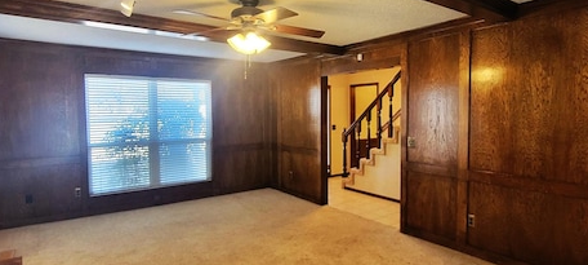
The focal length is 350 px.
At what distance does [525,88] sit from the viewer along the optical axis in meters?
2.85

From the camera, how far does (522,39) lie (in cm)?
284

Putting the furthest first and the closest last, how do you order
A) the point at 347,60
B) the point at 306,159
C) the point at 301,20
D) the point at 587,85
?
1. the point at 306,159
2. the point at 347,60
3. the point at 301,20
4. the point at 587,85

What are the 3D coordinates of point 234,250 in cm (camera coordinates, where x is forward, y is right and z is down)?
(363, -59, 118)

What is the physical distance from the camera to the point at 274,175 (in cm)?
649

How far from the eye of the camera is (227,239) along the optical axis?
3.91 meters

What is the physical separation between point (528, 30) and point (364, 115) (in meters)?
3.57

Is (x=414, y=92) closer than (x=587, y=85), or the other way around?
(x=587, y=85)

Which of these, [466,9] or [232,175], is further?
[232,175]

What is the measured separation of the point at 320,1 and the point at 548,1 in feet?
5.99

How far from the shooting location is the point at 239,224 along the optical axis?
443 cm

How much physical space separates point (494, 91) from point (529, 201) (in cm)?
100

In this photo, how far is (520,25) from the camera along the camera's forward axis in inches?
112

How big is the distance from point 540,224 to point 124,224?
454cm

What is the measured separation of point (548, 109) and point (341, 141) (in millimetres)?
4978

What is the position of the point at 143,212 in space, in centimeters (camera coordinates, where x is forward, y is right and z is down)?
(508, -207, 110)

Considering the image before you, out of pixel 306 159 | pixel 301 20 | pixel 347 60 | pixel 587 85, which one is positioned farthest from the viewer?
pixel 306 159

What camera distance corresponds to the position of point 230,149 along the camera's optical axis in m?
6.10

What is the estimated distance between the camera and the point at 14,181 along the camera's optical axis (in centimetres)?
459

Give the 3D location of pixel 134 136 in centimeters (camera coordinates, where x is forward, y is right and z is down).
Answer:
(522, -227, 5)

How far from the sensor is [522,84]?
287cm

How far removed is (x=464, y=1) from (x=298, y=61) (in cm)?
336

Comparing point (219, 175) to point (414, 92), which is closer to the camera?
point (414, 92)
